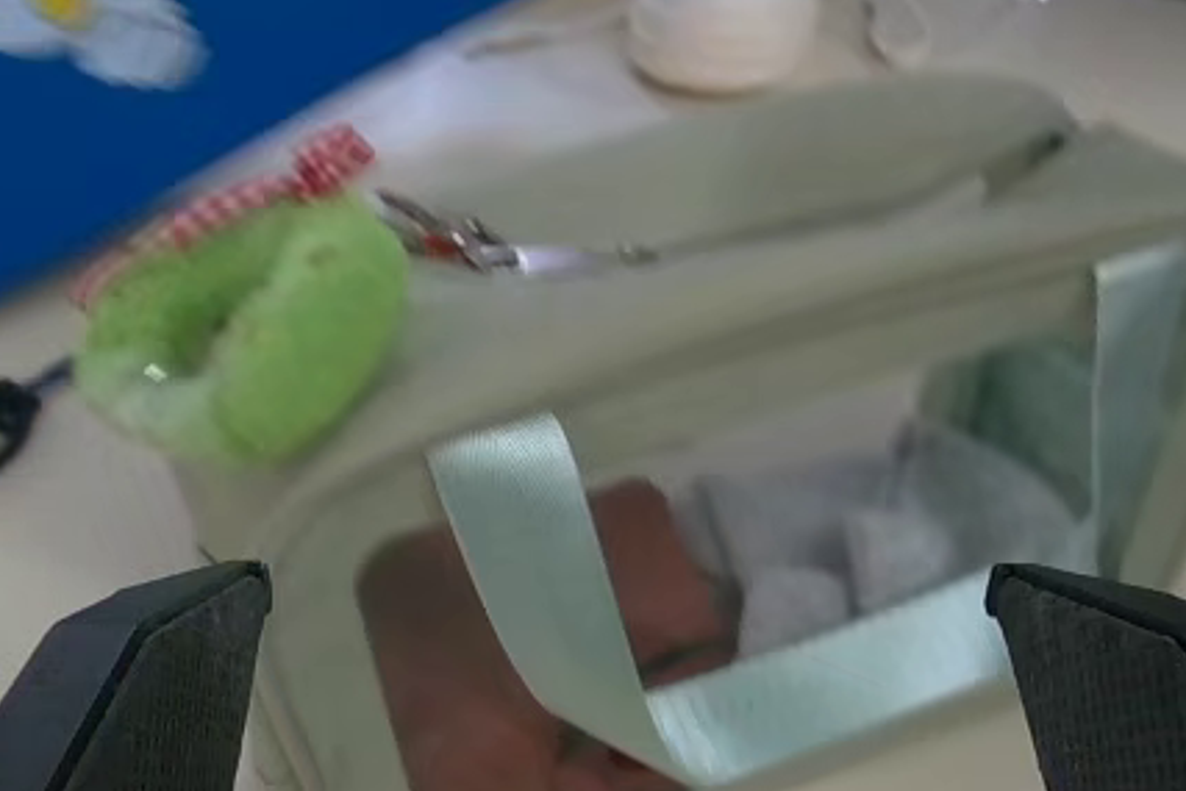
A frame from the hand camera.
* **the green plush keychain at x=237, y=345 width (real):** 5.9 cm
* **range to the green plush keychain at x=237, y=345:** 17.3 cm
